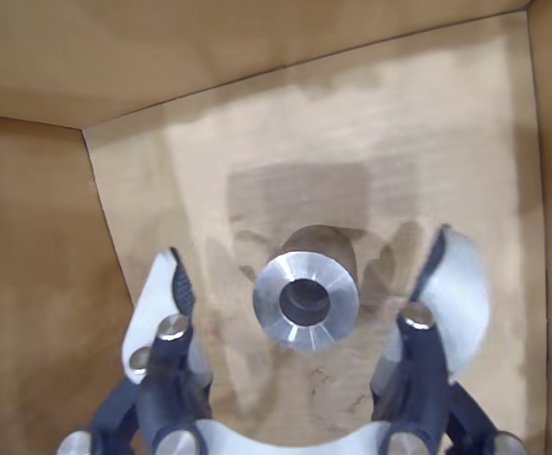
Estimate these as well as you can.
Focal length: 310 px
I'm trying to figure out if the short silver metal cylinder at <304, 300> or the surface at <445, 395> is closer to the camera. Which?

the surface at <445, 395>

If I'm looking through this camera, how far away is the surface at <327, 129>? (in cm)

14.0cm

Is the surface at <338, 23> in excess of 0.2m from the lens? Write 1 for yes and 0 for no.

0

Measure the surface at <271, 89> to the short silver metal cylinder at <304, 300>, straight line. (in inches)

3.8in

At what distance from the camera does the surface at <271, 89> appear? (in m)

0.143m

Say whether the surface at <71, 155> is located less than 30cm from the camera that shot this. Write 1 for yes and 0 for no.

1

